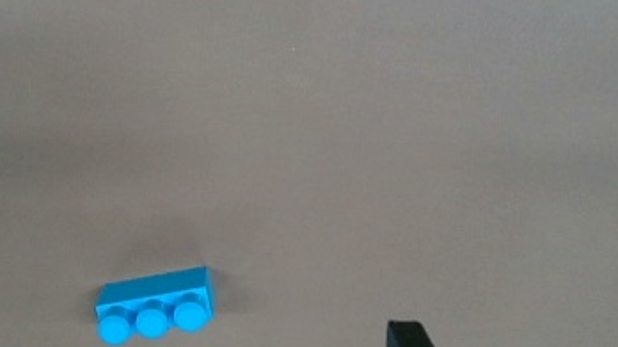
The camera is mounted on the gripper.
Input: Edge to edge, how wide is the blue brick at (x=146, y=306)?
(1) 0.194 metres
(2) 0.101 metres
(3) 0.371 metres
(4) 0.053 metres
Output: 4
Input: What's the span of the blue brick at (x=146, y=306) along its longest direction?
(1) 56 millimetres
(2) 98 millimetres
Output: 2
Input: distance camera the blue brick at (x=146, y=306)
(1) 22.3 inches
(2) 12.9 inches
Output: 1
